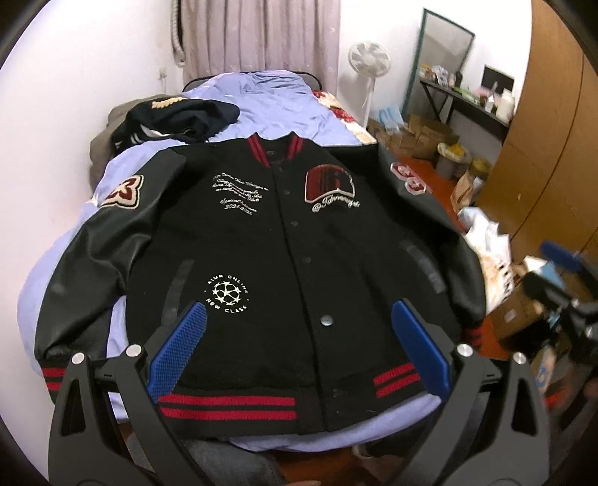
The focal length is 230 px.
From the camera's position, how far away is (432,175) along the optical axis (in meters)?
1.539

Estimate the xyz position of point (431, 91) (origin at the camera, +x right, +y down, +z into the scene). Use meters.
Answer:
(1.158, -1.309, 1.422)

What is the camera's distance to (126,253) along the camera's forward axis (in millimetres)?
295

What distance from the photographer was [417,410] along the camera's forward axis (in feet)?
0.741

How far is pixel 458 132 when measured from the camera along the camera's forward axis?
1557mm

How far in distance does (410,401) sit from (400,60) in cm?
214.7

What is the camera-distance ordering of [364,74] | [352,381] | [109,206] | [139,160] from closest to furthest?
[352,381]
[109,206]
[139,160]
[364,74]

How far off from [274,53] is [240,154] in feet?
4.455

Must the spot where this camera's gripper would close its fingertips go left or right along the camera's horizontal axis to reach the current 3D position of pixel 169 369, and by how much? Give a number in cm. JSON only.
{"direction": "left", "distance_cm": 5.0}

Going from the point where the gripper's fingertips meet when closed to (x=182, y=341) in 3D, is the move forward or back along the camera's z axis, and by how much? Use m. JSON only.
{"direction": "back", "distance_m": 0.046}

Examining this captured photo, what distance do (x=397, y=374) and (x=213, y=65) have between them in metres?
1.910

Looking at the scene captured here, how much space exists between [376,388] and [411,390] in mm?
52

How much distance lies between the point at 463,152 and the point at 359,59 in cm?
109.5

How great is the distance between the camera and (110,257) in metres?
0.276

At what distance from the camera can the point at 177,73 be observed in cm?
118.0

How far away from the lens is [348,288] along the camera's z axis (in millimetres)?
299

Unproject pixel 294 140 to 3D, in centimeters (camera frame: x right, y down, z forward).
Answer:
(-1.0, -28.4, 59.7)

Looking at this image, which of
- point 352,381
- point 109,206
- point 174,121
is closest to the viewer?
point 352,381

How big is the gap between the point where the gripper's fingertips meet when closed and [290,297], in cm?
16.7

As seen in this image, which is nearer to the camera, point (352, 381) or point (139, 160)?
point (352, 381)

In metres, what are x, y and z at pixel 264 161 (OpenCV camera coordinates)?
(-0.091, -0.214, 0.581)

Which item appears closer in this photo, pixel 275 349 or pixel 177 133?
pixel 275 349

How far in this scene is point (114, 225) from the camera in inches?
11.24

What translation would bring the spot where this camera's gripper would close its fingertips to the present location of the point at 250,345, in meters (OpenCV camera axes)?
(-0.053, 0.080, 0.103)

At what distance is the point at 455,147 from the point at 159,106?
1977 millimetres

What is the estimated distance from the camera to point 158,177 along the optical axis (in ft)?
1.214

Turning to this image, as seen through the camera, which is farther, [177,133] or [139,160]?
[177,133]
